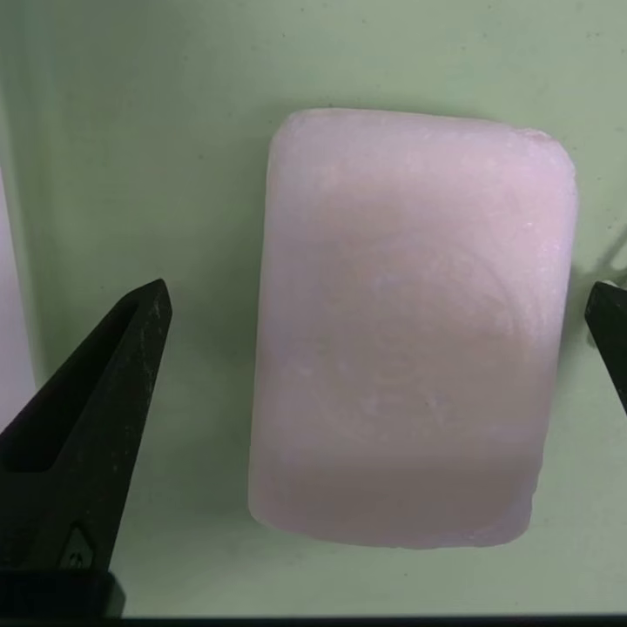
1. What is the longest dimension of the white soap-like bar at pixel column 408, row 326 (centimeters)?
I'd put the white soap-like bar at pixel column 408, row 326 at 8.7 centimeters.
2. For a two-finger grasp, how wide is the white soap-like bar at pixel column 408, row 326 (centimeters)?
Close to 6.0 centimeters.
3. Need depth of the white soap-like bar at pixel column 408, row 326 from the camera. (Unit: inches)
That's 4.3 inches.
